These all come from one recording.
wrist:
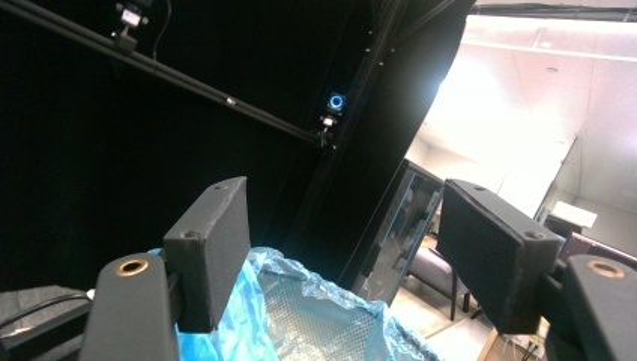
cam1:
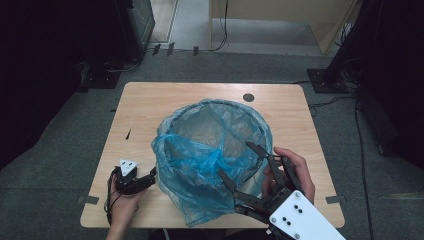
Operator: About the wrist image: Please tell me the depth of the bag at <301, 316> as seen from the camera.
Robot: About 1.0 ft.
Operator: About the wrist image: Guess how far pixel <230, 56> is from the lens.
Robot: About 4.0 ft.
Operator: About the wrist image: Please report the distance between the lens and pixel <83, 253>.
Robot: About 3.7 ft.
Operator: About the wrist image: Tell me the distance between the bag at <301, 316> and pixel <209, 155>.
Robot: About 3.6 ft.
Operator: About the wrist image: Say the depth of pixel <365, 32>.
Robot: About 5.3 ft.
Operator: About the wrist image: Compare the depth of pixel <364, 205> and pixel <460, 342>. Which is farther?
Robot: Pixel <460, 342>.
